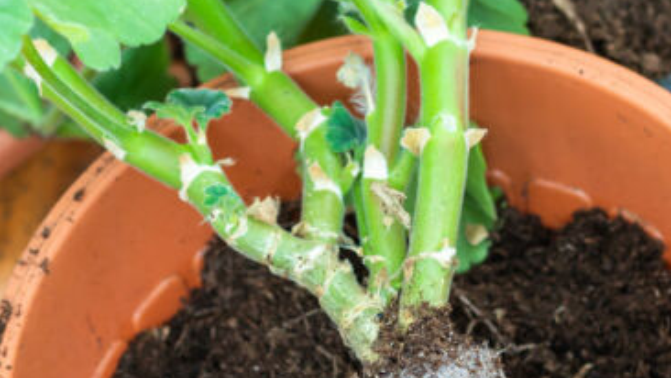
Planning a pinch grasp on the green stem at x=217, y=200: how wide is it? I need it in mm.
10 mm.

